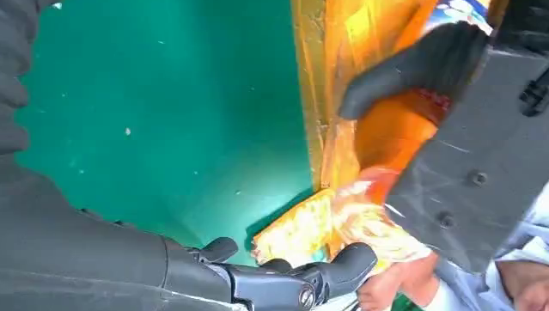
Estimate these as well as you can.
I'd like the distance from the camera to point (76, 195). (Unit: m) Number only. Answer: 0.286
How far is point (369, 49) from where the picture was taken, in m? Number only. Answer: 0.376
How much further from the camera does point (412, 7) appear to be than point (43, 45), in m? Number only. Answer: 0.163
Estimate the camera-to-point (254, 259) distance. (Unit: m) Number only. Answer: 0.475
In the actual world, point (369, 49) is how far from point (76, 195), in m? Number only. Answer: 0.297
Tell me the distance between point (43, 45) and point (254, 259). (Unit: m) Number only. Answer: 0.341
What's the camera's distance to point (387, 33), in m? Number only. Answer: 0.379
